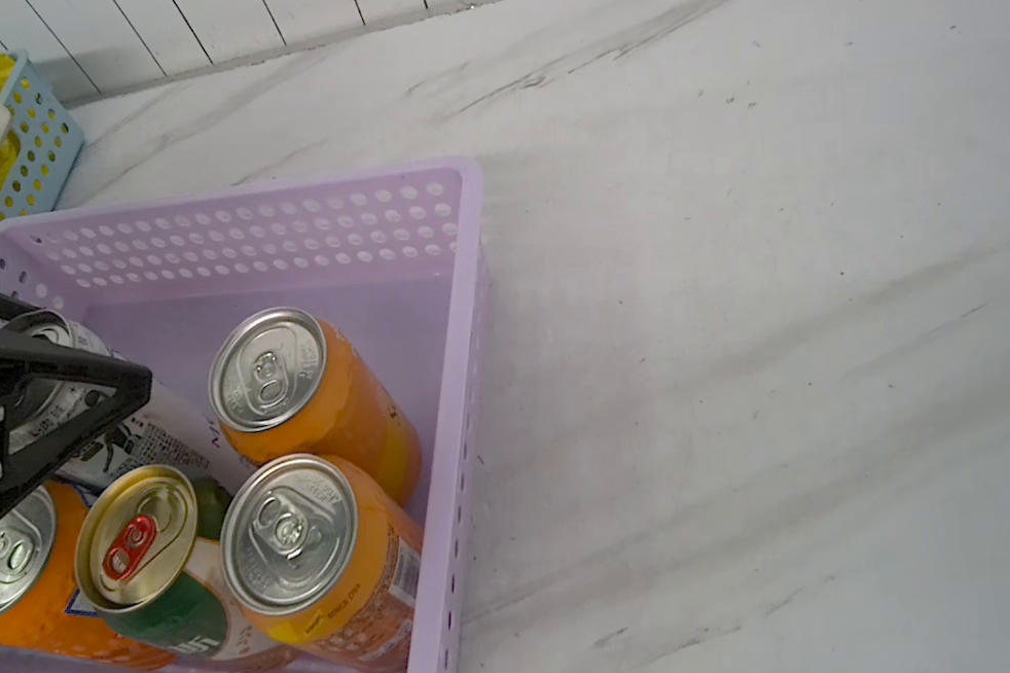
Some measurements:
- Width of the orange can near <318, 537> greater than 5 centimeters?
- yep
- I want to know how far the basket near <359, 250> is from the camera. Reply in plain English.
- The depth is 41.8 centimeters.
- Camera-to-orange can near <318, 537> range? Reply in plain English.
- It's roughly 24.3 centimeters from the lens.
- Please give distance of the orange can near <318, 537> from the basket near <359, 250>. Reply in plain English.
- Best guess: 21.0 centimeters.
